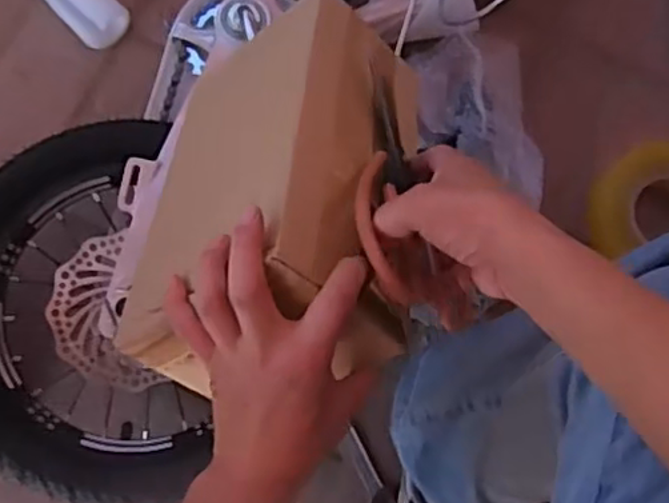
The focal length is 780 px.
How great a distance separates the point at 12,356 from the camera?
70.4 cm

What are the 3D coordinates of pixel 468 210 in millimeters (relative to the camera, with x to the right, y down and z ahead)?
(73, -22, 412)

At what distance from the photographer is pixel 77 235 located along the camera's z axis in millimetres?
725

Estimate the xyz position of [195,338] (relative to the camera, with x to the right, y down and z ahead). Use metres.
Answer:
(-0.077, 0.049, 0.452)

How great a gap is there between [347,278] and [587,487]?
17.9 cm

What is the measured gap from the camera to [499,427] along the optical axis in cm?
59.1

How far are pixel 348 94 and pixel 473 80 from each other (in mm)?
277

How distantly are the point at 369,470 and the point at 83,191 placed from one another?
0.382 meters

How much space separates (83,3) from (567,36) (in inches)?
19.73

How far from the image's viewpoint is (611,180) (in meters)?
0.773

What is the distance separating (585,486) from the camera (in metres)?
0.429

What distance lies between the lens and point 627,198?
76.5cm

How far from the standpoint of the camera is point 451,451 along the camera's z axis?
0.647m

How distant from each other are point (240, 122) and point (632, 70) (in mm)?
503

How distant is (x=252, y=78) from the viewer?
57.1cm

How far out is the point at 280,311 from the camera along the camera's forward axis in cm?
42.8

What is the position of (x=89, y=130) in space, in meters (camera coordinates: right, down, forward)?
(-0.211, -0.106, 0.707)

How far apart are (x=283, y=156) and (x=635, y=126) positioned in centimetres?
51.5
